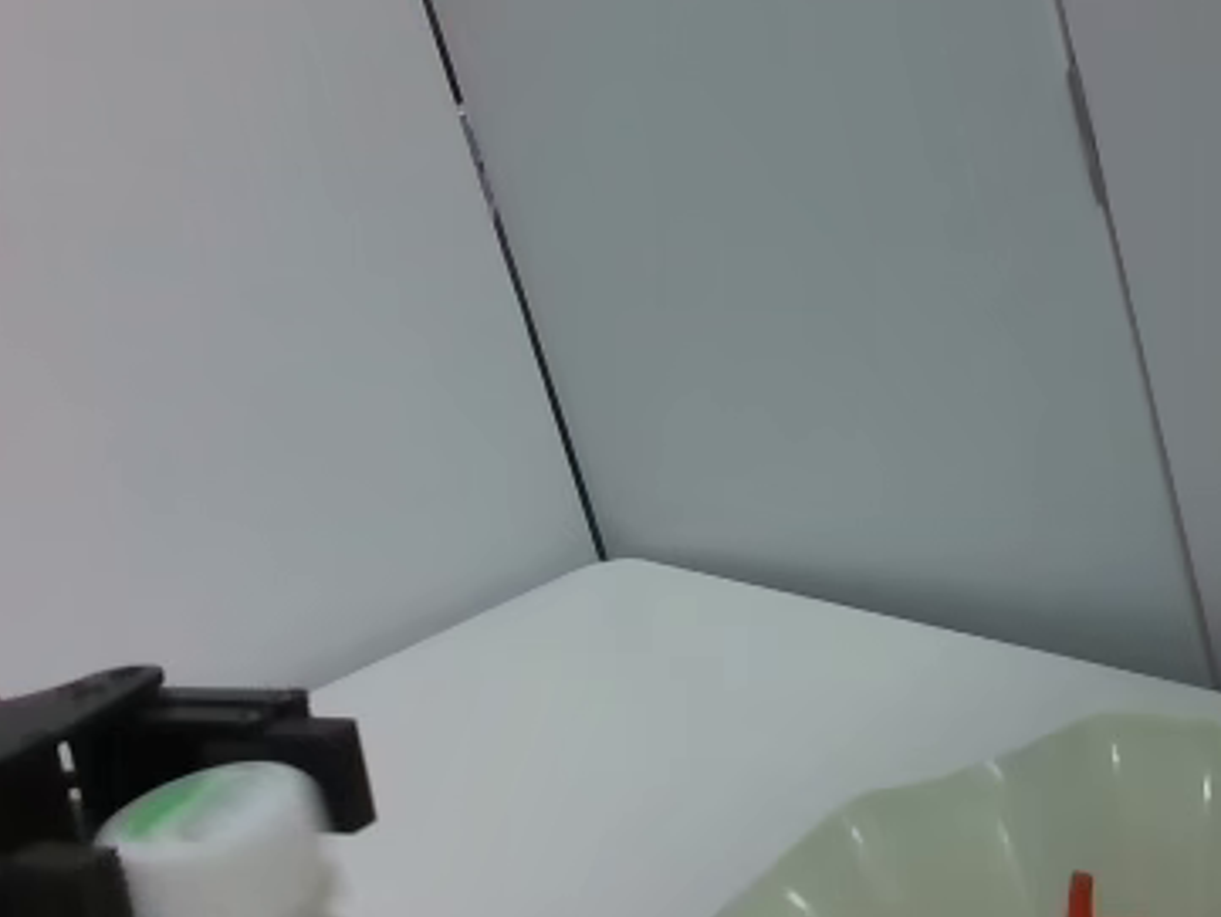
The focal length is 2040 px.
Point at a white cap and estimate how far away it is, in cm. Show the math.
Position in the image: (218, 851)
Edges: (129, 892), (320, 822)
Apparent size = √((320 − 129)² + (892 − 822)²) = 203 px
True size ≈ 3.1 cm
Depth = focal length × true size ÷ apparent size = 2040 × 3.1 ÷ 203 = 31.2 cm
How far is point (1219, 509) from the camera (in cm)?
70.4
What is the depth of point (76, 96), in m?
0.856
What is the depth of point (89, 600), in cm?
88.4
